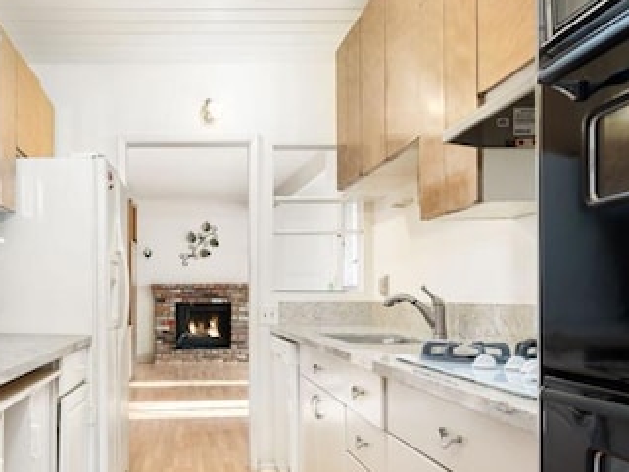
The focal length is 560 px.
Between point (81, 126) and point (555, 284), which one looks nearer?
point (555, 284)

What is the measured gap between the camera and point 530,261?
6.54ft

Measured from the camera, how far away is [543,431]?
2.82ft

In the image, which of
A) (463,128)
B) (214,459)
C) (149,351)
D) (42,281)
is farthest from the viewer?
(149,351)

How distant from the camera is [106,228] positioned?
2489 mm

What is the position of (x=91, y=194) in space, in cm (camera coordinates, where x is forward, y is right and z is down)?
(238, -100, -19)

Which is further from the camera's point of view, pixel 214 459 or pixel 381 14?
pixel 214 459

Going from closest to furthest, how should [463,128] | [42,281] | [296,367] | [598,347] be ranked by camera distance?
[598,347]
[463,128]
[42,281]
[296,367]

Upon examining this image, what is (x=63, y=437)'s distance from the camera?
6.11 ft

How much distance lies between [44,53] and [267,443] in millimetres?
2698

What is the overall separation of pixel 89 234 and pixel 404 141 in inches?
53.3

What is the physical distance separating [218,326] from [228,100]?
17.8 ft

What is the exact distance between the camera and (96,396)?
7.73 ft

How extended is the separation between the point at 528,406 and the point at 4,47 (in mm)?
2378

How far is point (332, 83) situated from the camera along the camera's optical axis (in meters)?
3.68

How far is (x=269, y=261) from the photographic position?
136 inches

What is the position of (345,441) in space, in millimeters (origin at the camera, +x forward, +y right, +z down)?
(1959, 99, 722)

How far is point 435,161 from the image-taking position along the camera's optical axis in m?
2.00

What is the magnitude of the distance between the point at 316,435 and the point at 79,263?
1.29 metres

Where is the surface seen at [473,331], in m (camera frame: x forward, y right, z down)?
(2.28, 0.58, 0.38)

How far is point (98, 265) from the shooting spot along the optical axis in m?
2.38

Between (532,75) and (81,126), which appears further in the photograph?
(81,126)

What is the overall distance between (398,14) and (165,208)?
21.2 ft
